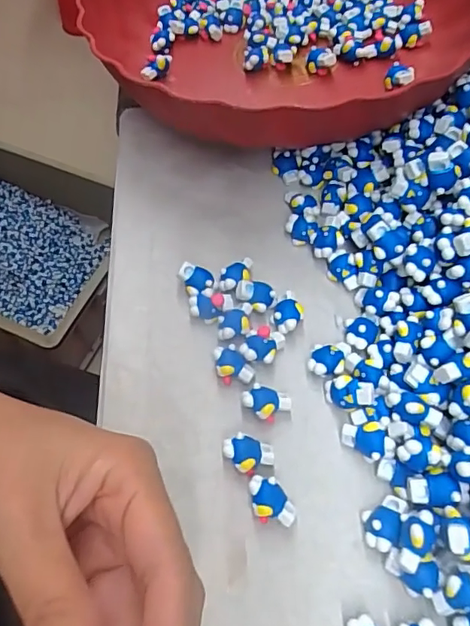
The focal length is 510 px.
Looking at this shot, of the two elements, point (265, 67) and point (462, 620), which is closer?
point (462, 620)

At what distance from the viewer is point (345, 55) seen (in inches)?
12.36

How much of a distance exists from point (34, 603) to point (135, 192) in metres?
0.22

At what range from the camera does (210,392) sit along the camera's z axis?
242mm

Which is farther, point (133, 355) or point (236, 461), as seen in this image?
point (133, 355)

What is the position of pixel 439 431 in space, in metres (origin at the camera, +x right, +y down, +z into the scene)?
(0.087, 0.050, 0.227)

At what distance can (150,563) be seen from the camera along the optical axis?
14.8cm

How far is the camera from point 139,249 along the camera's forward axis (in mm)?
278

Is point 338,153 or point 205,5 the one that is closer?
point 338,153

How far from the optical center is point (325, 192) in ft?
0.94

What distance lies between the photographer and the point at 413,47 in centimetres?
32.0

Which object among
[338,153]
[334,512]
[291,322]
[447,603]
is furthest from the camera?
[338,153]

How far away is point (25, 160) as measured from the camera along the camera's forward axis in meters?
1.06

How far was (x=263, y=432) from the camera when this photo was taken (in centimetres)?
23.2

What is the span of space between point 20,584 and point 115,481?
0.119 feet

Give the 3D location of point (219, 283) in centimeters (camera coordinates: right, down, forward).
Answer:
(-0.8, -1.5, 26.1)

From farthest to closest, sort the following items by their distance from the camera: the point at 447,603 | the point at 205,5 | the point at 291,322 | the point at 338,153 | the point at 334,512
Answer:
1. the point at 205,5
2. the point at 338,153
3. the point at 291,322
4. the point at 334,512
5. the point at 447,603

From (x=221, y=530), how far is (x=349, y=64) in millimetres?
279

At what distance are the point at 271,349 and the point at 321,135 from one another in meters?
0.11

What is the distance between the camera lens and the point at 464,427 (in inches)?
8.44

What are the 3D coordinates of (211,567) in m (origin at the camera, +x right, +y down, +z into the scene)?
(-0.010, 0.100, 0.210)

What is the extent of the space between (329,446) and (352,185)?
138mm

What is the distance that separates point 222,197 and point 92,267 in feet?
2.86
